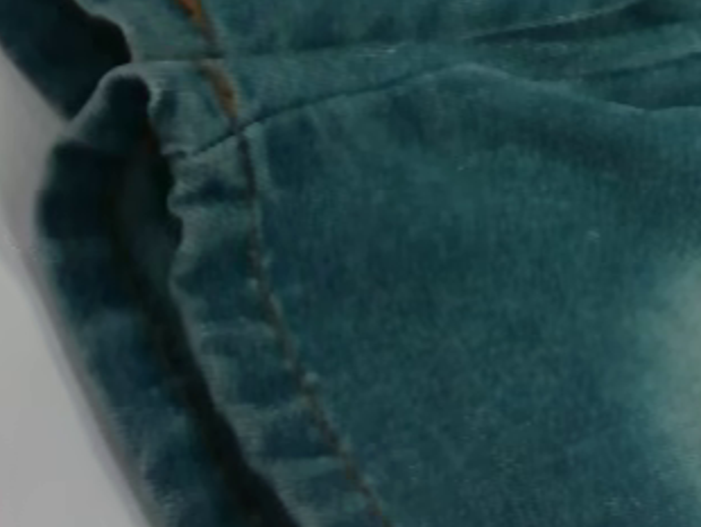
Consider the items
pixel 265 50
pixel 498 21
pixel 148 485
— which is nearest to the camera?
pixel 148 485

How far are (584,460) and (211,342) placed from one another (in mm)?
67

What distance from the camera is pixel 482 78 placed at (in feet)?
0.833

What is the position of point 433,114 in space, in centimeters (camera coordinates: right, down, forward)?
(1.5, -2.7, 24.8)

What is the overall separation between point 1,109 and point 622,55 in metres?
0.130

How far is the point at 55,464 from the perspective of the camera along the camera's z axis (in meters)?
0.200

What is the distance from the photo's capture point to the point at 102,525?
198 mm

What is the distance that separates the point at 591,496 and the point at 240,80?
90 millimetres

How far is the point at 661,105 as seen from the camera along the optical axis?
0.973 ft

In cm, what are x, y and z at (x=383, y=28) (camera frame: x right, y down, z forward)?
(0.6, -4.3, 25.2)

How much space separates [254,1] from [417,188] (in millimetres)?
42

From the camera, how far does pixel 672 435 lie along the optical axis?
24.5 cm

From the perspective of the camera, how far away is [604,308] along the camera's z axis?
25.1 centimetres

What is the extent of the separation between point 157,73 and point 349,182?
3.8 centimetres

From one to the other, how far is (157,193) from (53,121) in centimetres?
2.7

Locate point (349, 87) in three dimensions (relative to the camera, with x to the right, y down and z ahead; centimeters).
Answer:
(0.0, -3.1, 24.3)

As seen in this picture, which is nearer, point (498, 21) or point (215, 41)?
point (215, 41)

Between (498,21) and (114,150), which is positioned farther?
(498,21)

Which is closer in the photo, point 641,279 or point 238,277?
point 238,277

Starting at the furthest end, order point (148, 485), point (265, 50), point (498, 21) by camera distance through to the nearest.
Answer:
point (498, 21) → point (265, 50) → point (148, 485)

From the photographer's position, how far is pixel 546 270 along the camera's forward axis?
247 millimetres

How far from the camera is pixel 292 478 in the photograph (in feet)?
0.683

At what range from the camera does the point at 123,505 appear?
0.661ft
